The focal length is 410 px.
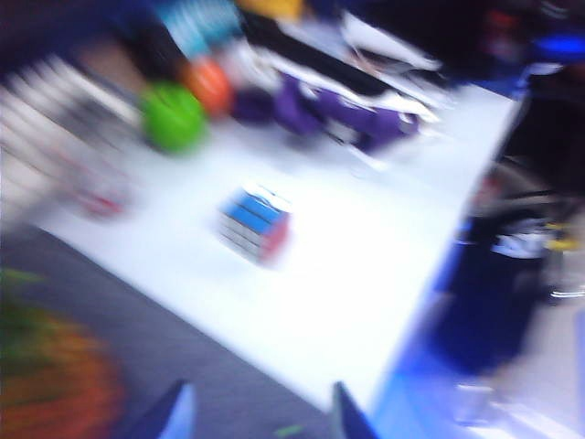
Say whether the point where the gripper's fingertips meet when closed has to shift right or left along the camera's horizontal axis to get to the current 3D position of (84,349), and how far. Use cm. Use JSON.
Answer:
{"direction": "left", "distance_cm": 13.8}

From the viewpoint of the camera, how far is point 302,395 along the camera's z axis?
0.35 meters

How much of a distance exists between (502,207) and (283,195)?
79.8cm

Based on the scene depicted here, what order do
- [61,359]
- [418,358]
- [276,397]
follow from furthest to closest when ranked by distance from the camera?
[418,358]
[276,397]
[61,359]

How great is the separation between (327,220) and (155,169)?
9.13 inches

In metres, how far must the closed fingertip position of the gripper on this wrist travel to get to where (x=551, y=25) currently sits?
0.25

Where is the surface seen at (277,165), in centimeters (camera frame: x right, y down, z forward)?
(-3.2, -7.5, 56.9)

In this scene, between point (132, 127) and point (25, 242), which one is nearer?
point (25, 242)

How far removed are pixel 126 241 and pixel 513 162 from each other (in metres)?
1.24

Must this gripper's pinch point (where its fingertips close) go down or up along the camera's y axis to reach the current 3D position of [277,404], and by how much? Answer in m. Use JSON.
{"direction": "down", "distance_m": 0.116}

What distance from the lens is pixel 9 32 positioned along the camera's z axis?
521 millimetres

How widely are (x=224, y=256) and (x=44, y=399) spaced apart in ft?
0.77

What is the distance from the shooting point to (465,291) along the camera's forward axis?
1.05 m

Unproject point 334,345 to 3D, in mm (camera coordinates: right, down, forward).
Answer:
(33, 124, 412)

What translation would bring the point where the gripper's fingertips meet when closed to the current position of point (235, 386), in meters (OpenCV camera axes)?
(-0.046, 0.104, 0.262)

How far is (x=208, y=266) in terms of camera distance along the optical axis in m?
0.45

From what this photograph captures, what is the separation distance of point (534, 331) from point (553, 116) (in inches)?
23.72

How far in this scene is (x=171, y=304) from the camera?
16.63 inches

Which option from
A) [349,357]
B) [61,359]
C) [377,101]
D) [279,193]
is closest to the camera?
[61,359]

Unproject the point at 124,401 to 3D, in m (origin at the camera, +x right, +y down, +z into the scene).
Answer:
(-0.144, 0.148, 0.341)

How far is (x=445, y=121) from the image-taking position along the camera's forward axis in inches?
26.88

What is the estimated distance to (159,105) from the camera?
0.52 m

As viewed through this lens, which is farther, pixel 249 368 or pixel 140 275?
pixel 140 275

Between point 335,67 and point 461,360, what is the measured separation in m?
0.92

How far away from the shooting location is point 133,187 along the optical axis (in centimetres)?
48.7

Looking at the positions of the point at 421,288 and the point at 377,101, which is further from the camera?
the point at 377,101

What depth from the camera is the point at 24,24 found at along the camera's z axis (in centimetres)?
53.3
